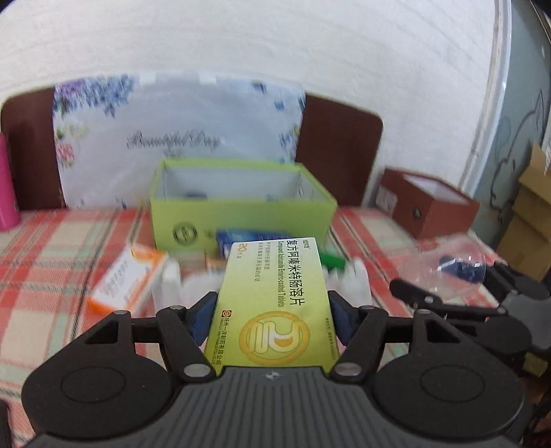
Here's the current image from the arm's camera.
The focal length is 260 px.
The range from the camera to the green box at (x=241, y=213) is 35 cm.
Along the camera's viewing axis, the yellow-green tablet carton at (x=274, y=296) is 13 cm out.
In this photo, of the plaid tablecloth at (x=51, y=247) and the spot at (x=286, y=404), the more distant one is the plaid tablecloth at (x=51, y=247).
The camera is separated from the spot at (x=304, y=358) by 10 cm.
